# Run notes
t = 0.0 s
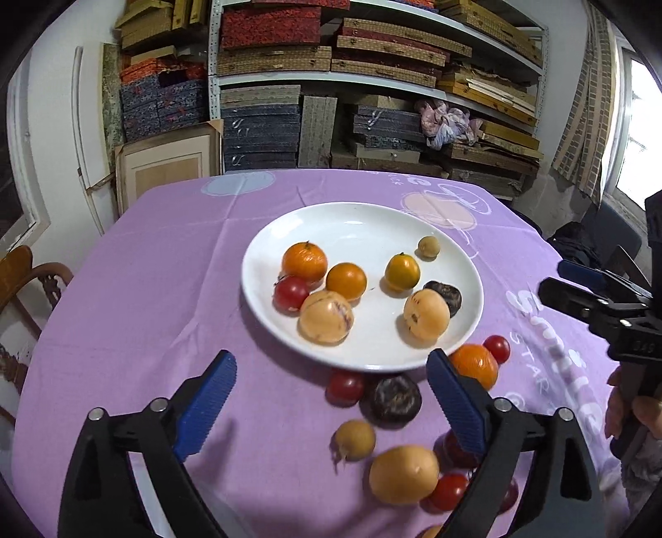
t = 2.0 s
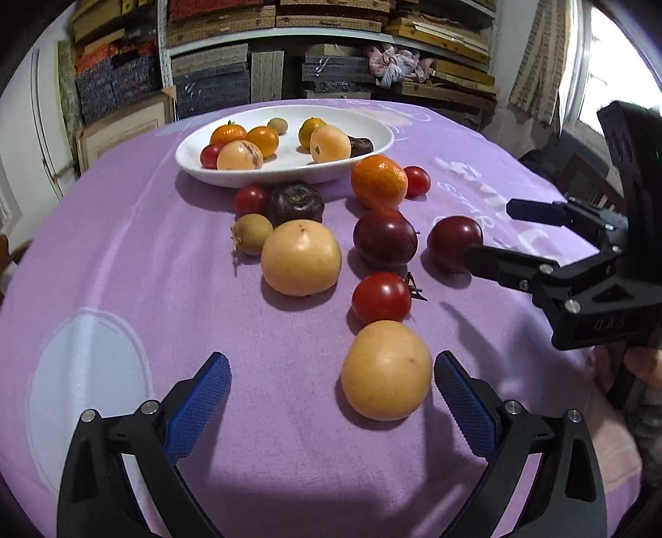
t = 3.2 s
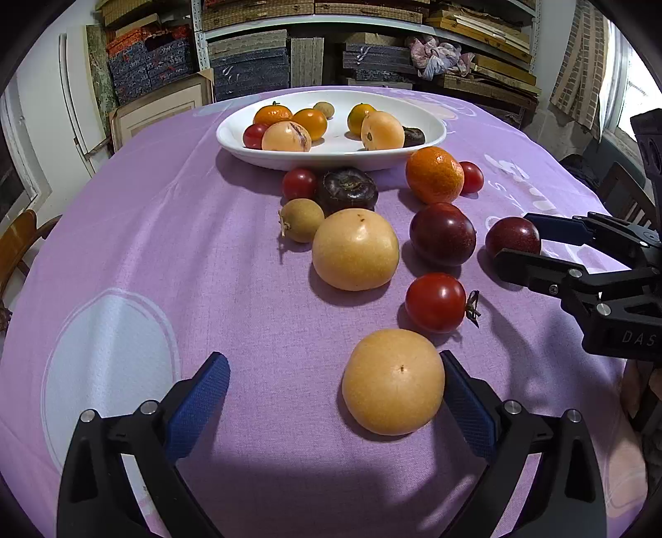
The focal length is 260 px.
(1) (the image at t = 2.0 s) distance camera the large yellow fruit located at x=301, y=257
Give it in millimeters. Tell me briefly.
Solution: Its depth is about 128 mm.
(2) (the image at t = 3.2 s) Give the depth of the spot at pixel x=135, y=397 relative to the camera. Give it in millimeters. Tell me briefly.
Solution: The depth is 99 mm.
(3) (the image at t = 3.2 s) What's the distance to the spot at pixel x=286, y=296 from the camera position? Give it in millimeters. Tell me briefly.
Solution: 140 mm.
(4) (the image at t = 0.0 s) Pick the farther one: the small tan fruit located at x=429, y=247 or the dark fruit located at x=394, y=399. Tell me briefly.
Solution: That's the small tan fruit.
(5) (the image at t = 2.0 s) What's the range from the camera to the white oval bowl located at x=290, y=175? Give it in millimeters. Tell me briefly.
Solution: 189 mm from the camera.
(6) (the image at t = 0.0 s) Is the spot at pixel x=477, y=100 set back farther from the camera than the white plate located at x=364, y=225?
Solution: yes
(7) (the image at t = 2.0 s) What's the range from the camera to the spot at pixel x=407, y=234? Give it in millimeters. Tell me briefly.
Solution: The spot at pixel x=407, y=234 sits about 146 mm away.
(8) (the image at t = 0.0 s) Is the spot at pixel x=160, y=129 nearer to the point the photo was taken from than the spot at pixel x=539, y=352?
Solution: no
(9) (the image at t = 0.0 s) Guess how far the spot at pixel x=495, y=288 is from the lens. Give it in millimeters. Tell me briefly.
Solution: Roughly 300 mm.
